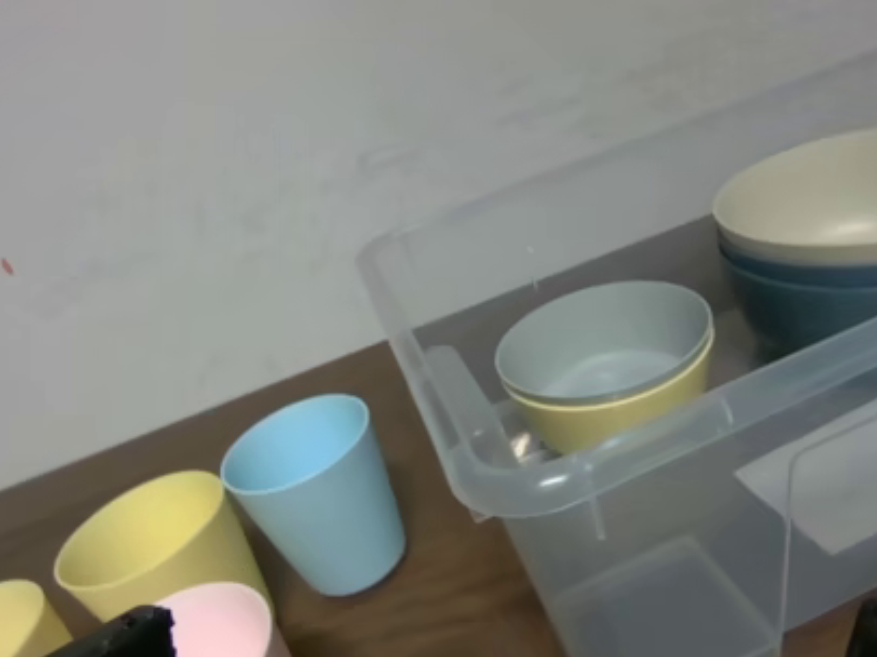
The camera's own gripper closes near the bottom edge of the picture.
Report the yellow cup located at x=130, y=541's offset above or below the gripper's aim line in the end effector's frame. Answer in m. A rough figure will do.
Down: 0.14 m.
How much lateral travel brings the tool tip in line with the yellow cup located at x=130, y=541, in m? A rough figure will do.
Left: 0.18 m.
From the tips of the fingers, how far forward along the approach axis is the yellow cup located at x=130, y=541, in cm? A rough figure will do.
Approx. 20 cm.
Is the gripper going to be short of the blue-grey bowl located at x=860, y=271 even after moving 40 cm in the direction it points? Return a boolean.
False
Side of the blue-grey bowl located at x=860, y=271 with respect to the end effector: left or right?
Right.
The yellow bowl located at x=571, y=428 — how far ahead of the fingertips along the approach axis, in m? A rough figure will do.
Approx. 0.24 m.
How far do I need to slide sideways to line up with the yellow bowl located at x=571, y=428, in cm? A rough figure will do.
Right: 4 cm.
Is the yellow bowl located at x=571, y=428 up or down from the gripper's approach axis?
Down.
